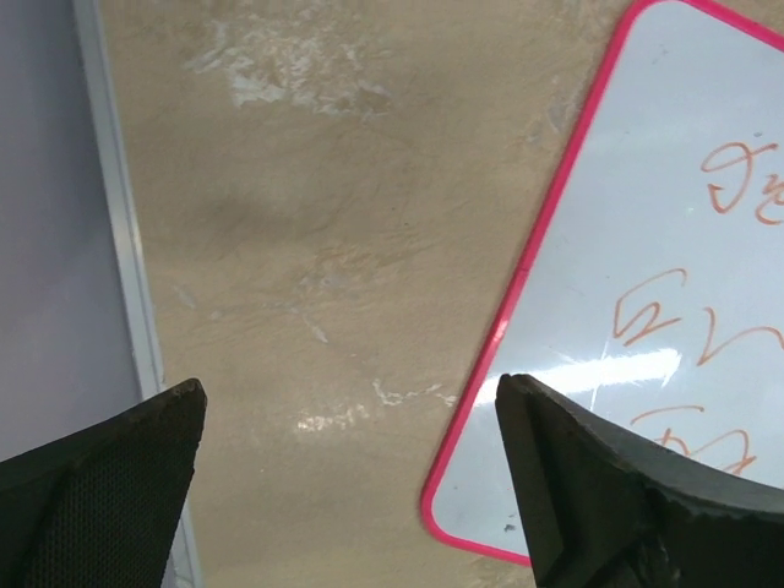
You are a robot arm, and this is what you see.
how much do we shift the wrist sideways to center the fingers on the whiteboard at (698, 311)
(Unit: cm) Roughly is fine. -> Right by 17cm
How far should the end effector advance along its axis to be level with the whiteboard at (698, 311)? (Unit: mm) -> 96mm
